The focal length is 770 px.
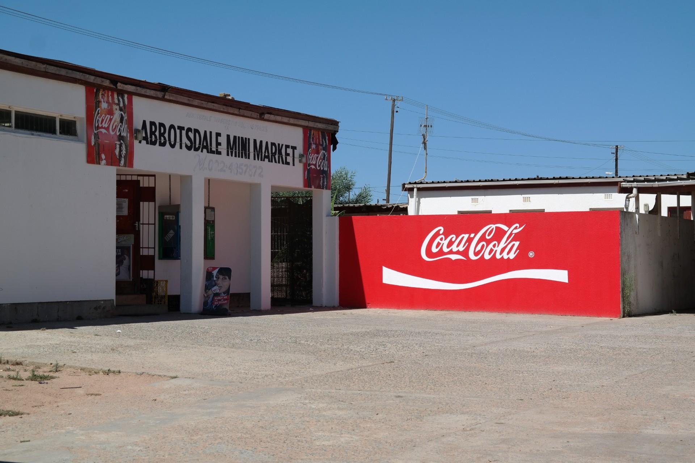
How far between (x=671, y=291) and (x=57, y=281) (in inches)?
646

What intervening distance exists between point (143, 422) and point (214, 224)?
15.3 m

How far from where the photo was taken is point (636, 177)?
2745 centimetres

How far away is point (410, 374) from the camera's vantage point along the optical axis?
9.72 meters

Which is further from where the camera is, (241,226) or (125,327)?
(241,226)

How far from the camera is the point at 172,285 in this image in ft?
67.9

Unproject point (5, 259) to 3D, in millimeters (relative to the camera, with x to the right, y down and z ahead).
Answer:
(-6597, 542, 14867)

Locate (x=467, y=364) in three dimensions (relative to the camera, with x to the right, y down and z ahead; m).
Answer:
(1.66, 1.84, 10.66)

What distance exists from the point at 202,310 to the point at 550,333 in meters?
8.57

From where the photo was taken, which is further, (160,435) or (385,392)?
(385,392)

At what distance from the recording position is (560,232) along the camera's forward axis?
19375 mm

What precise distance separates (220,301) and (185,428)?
489 inches

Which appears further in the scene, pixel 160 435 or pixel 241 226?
pixel 241 226

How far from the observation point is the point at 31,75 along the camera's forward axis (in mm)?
15359

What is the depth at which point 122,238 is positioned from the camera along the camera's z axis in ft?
63.5

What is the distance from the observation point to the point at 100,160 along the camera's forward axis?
1672 cm

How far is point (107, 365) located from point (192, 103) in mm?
9931

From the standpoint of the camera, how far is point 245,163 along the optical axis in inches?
805

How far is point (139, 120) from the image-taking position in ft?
58.0

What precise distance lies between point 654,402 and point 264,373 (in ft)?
15.3

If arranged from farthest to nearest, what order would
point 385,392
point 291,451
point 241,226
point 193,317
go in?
point 241,226 > point 193,317 > point 385,392 > point 291,451

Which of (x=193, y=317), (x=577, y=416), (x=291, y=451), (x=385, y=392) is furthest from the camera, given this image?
(x=193, y=317)

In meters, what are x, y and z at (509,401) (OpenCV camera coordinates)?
(1.66, 1.75, 7.92)
